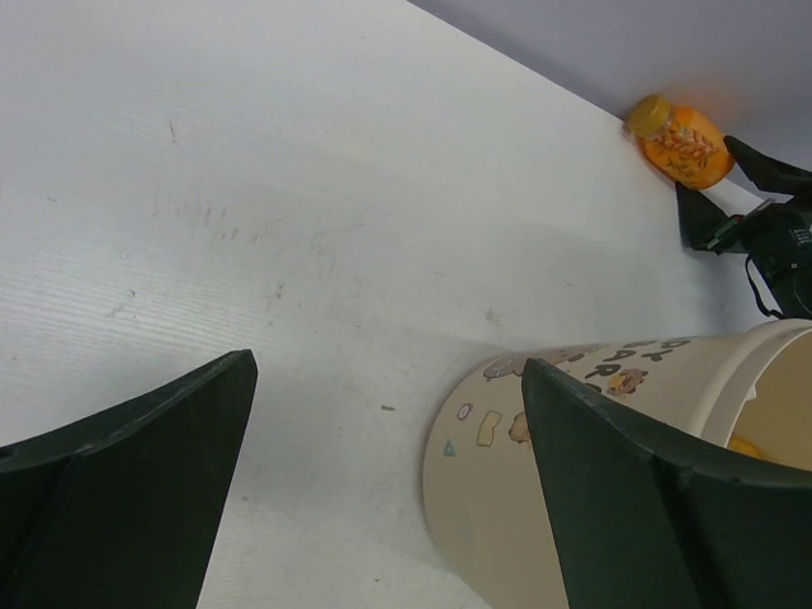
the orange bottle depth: 0.524 m
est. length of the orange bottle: 0.123 m
